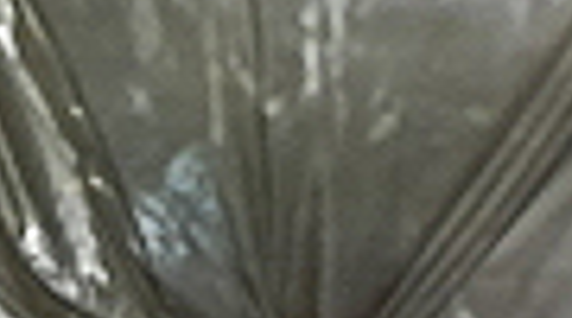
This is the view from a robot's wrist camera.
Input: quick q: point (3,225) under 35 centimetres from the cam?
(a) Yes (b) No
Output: (a)
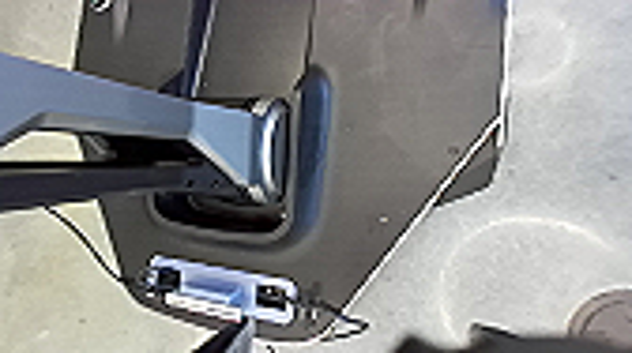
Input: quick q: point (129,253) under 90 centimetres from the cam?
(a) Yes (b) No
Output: (a)
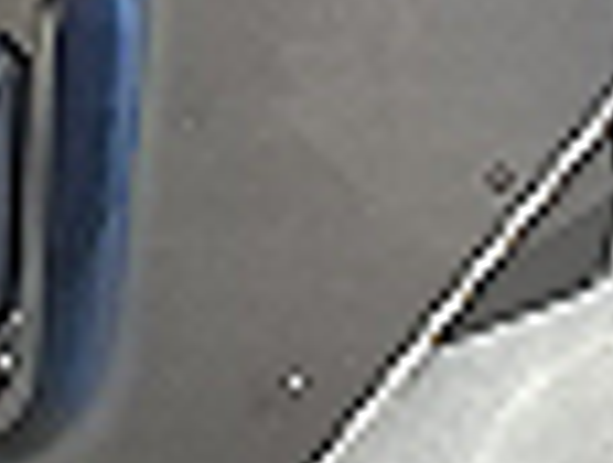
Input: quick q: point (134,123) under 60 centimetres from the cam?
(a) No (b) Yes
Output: (b)
